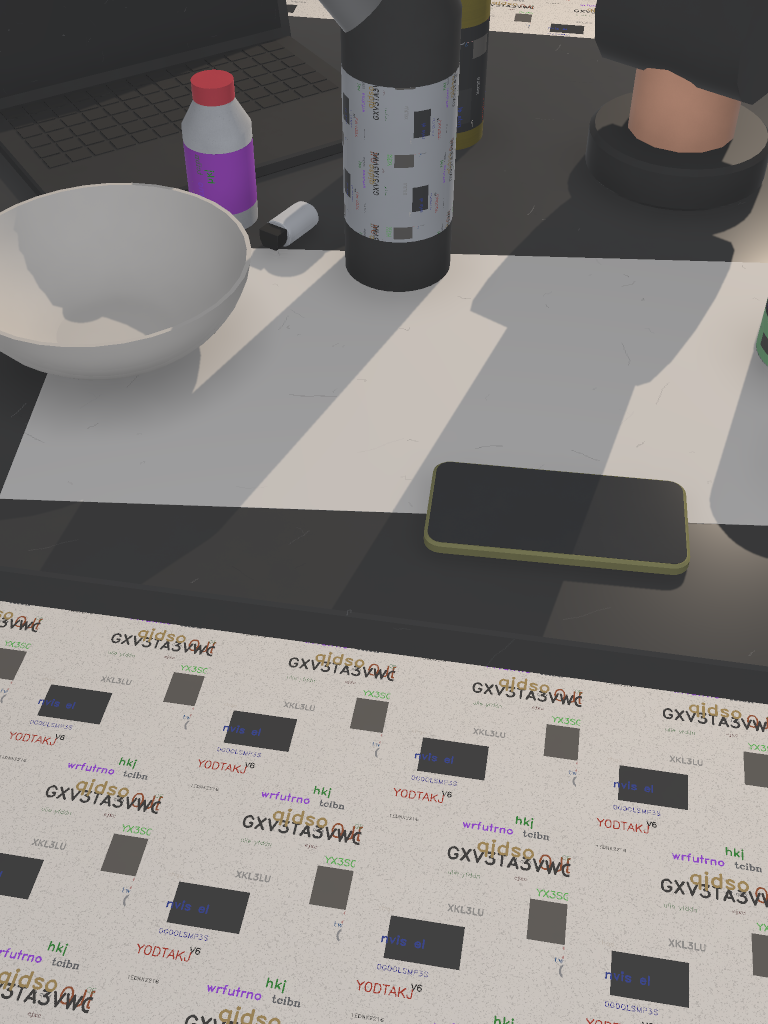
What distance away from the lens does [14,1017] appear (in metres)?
1.287

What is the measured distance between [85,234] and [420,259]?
0.234m

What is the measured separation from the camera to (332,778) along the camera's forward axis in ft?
4.912

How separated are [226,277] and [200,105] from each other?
13.6 cm

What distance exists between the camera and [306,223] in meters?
0.918

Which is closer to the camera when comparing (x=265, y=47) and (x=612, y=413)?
(x=612, y=413)

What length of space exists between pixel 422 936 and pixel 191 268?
2.679ft

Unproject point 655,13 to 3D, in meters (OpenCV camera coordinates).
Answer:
(0.192, -0.353, 0.884)

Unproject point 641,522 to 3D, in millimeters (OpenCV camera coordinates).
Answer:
(144, 6, 699)

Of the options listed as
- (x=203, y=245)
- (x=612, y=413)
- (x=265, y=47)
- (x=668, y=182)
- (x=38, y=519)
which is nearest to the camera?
(x=38, y=519)

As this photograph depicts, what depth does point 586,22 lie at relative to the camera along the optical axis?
308.2 centimetres

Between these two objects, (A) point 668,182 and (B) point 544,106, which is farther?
(B) point 544,106

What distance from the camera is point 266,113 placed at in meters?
1.043

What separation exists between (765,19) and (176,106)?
0.477 meters

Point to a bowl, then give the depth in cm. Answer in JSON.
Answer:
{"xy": [116, 278], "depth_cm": 87.2}

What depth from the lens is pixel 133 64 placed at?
1.090 m

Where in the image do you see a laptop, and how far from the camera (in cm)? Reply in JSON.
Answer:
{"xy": [135, 90], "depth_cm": 107.3}

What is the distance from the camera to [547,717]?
5.128 ft

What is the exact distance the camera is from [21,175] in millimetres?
983
